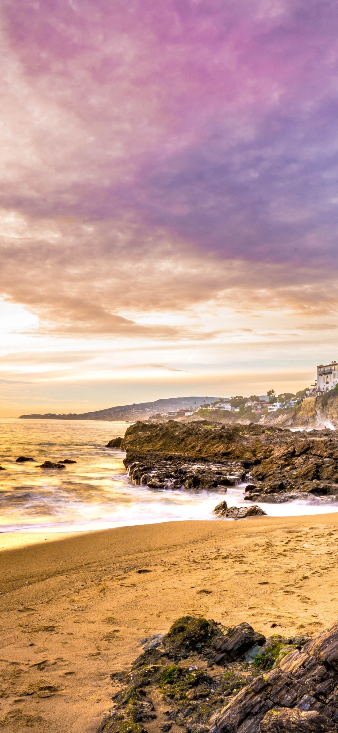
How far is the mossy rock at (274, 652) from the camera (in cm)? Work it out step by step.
Opposite edges: (256, 667), (290, 639)
True span ≈ 38.7 cm
Apparent span = √((290 − 256)² + (667 − 639)²) = 44 px
Focal length ≈ 380 px
Depth = focal length × true span ÷ apparent span = 380 × 38.7 ÷ 44 = 334.2 cm
